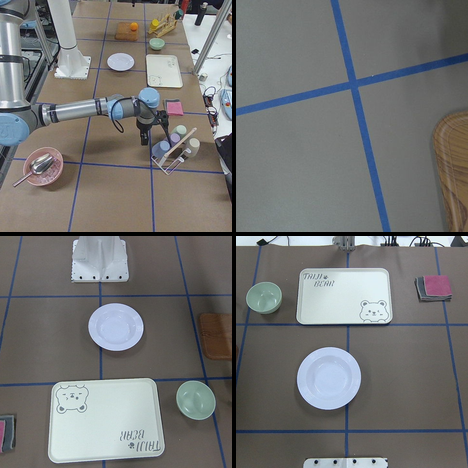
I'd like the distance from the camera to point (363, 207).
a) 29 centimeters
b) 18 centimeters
a)
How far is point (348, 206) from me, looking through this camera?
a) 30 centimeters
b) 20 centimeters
a)
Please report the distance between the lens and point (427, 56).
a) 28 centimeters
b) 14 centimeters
a)
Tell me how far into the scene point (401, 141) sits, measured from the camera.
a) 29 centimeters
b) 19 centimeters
a)
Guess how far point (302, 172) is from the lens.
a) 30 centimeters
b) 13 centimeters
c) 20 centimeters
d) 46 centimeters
a)
